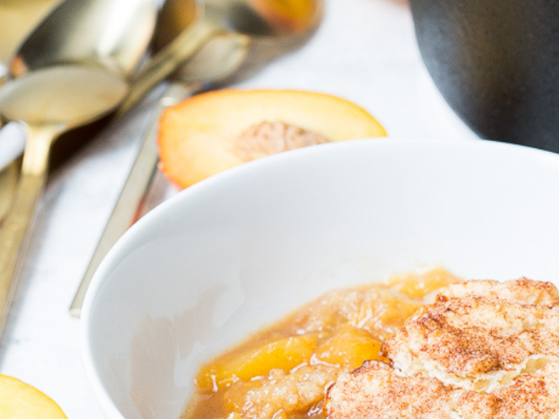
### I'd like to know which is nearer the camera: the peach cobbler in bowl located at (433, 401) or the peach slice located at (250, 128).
peach cobbler in bowl

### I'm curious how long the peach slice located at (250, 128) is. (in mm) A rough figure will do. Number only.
65

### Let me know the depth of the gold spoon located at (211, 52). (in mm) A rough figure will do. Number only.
693

